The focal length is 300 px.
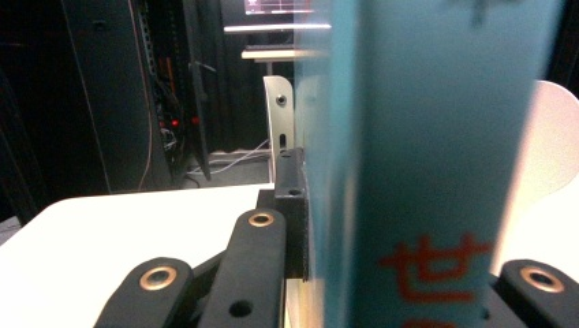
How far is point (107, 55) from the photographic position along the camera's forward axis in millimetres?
1128

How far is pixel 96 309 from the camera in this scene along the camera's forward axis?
9.71 inches

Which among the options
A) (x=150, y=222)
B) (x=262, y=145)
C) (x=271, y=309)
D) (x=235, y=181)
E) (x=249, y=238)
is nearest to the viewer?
(x=271, y=309)

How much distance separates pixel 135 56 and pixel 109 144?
378 mm

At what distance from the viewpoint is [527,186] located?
0.210 metres

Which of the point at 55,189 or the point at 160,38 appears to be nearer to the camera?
the point at 55,189

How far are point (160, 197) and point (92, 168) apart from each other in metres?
1.049

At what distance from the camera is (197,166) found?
6.136ft

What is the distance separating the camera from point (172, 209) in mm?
391

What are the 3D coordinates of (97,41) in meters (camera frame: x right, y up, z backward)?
(-0.724, 0.463, -1.109)

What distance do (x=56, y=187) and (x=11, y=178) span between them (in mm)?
202

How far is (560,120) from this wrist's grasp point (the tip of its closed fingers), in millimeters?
180

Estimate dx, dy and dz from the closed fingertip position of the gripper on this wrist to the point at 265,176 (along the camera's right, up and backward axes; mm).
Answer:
(-155, -69, -1688)

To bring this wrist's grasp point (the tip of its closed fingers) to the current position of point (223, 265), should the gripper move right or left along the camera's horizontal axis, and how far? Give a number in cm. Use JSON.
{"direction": "left", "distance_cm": 2.4}

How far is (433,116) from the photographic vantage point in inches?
1.52

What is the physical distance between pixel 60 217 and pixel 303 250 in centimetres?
41.6

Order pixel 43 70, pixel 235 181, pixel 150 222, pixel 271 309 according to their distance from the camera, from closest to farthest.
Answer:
pixel 271 309, pixel 150 222, pixel 43 70, pixel 235 181

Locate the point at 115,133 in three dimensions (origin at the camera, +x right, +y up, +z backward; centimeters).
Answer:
(-72.3, 12.9, -122.5)

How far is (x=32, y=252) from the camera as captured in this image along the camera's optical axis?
1.040 ft

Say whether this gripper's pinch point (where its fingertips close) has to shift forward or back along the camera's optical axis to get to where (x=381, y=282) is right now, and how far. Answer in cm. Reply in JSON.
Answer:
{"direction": "back", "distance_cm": 6.7}

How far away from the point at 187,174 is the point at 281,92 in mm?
1671

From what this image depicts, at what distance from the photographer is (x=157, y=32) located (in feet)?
5.495

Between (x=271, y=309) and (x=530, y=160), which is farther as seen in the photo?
(x=530, y=160)

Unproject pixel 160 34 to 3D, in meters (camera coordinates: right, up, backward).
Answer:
(-0.737, 0.739, -1.682)

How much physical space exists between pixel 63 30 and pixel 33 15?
0.105 metres

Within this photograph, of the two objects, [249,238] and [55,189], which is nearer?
[249,238]

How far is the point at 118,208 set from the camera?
0.398 meters
